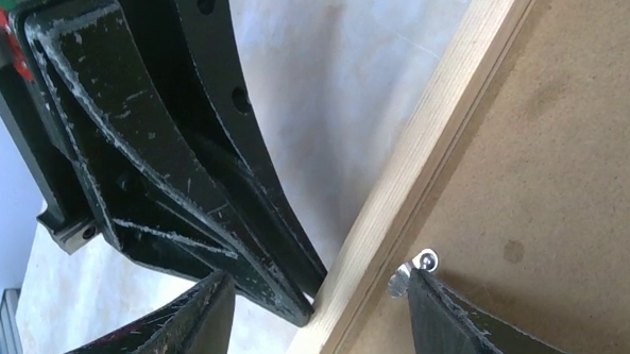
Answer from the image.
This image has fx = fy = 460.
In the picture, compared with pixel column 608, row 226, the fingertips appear lower.
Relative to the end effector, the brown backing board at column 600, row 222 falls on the right.
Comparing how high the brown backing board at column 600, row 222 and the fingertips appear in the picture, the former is higher.
